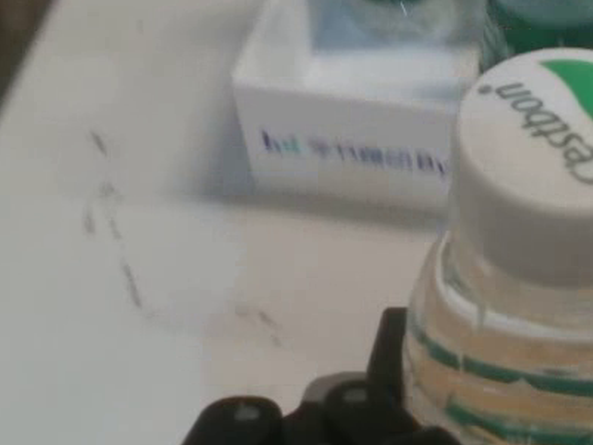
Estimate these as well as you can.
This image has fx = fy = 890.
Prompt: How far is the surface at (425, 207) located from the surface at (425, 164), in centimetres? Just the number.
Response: 3.3

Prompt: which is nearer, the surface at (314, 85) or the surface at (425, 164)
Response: surface at (425, 164)

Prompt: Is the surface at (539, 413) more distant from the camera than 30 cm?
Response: nope

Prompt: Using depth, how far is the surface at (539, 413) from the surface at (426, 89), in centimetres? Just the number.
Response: 37.6

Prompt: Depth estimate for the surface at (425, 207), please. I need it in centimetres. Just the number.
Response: 45.0

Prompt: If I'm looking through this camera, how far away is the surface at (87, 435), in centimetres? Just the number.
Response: 39.4

